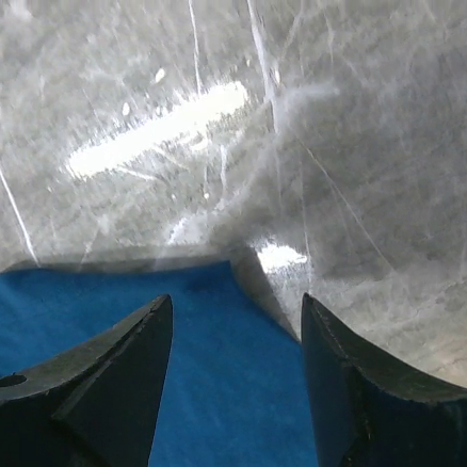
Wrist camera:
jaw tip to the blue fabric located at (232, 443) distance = 97 mm.
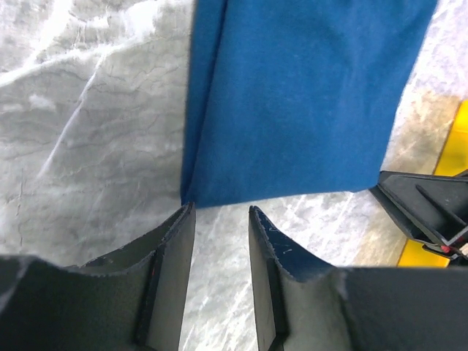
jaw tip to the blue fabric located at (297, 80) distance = 92 mm.
